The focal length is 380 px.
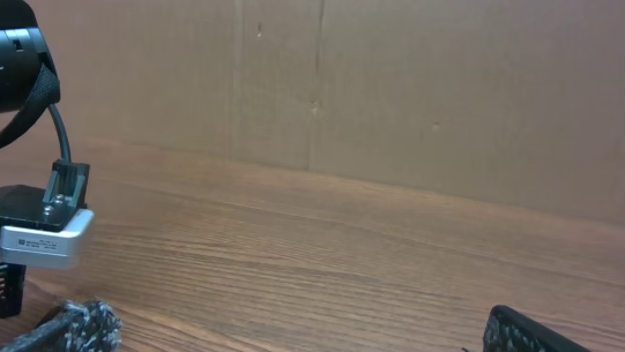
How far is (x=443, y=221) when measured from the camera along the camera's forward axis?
20.81 inches

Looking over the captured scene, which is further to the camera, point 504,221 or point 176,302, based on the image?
point 504,221

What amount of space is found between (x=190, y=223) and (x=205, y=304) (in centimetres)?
15.0

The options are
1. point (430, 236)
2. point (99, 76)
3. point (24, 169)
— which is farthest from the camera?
point (99, 76)

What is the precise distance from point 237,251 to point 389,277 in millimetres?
173

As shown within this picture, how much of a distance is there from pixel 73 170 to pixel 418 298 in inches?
12.78

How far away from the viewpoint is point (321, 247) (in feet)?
1.466

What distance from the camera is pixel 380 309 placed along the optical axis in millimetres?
358

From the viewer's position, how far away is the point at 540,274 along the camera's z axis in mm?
431

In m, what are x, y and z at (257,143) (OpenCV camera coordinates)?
(-0.099, -0.057, 0.667)

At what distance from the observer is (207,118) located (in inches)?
26.55

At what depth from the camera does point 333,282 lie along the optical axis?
1.280 ft

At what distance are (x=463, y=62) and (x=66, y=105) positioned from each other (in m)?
0.741

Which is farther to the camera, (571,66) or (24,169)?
(24,169)

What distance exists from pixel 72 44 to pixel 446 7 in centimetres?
65.6

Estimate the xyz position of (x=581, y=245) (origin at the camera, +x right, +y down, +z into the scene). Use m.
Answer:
(0.353, 0.091, 0.494)

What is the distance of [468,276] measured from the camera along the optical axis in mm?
416

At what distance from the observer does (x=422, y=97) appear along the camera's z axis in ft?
1.871

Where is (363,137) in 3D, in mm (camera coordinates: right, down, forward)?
(82, -62, 614)

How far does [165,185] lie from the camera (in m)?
0.566

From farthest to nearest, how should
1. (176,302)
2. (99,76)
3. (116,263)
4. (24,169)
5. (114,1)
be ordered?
1. (99,76)
2. (114,1)
3. (24,169)
4. (116,263)
5. (176,302)

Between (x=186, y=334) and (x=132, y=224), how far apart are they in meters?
0.203

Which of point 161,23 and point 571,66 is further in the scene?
point 161,23
